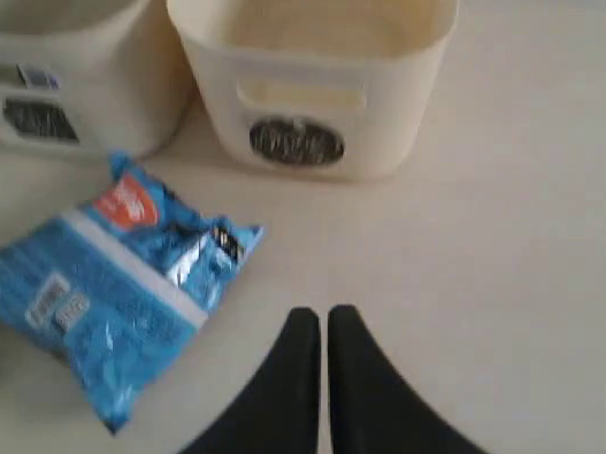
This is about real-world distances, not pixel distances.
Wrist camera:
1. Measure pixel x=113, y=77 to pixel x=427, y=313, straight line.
256 mm
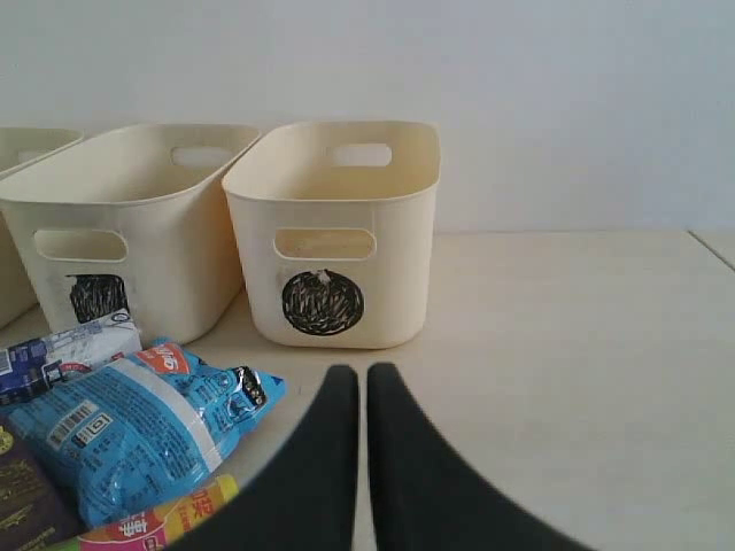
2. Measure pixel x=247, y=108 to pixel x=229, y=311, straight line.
233 mm
